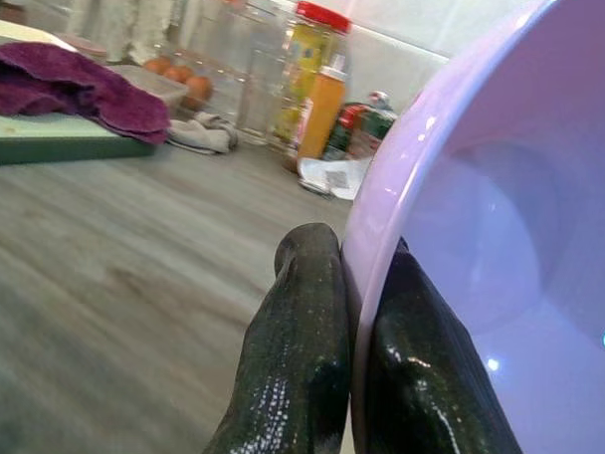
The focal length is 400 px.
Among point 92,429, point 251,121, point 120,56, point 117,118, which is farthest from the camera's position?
point 120,56

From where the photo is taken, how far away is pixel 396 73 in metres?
0.74

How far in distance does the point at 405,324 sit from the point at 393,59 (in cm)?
76.4

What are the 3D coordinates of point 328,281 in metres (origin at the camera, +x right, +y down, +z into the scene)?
(0.004, 0.009, 0.067)

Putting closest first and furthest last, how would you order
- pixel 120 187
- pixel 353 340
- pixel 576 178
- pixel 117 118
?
pixel 353 340
pixel 576 178
pixel 120 187
pixel 117 118

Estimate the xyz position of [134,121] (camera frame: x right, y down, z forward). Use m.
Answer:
(-0.195, -0.123, 0.466)

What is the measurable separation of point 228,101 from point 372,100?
0.26m

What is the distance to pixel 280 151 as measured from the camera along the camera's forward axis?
2.321ft

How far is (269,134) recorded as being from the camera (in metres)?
0.73

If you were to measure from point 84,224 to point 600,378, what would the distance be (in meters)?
0.33

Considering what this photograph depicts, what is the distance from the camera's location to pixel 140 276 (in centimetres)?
28.3

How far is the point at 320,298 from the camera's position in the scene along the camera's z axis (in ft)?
0.21

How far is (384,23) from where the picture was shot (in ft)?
2.39

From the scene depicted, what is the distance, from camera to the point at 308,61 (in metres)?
0.71

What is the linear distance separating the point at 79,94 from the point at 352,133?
384mm

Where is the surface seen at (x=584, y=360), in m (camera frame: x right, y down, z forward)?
(0.098, 0.046, 0.142)

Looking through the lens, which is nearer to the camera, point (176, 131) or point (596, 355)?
point (596, 355)

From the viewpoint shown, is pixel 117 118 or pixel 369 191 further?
pixel 117 118

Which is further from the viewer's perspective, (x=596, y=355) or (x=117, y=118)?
(x=117, y=118)

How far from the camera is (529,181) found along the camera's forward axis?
13.2 cm

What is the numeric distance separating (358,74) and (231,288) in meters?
0.59

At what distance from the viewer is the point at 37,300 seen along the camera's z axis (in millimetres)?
232

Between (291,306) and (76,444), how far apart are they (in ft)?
0.55
